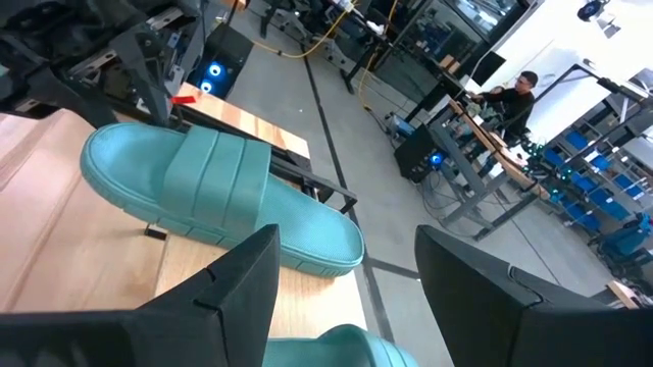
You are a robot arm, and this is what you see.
* **the ribbed teal strap depth value:** 25.5 centimetres
* **the ribbed teal strap lateral offset:** Left 9.2 centimetres
